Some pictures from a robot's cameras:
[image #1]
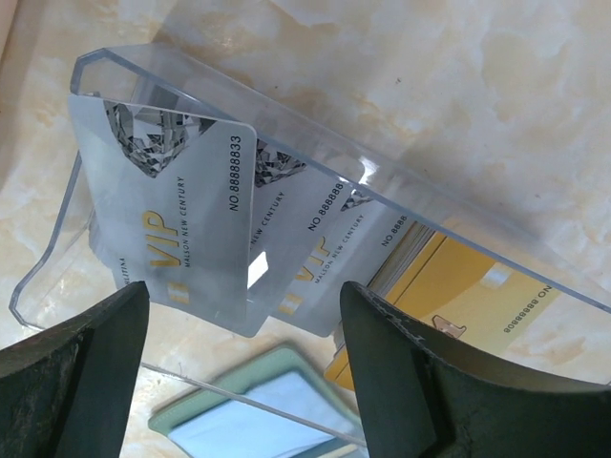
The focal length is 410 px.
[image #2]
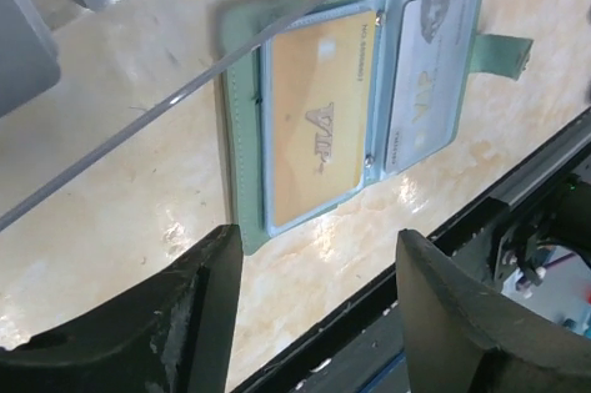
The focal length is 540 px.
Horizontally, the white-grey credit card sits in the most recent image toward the right.
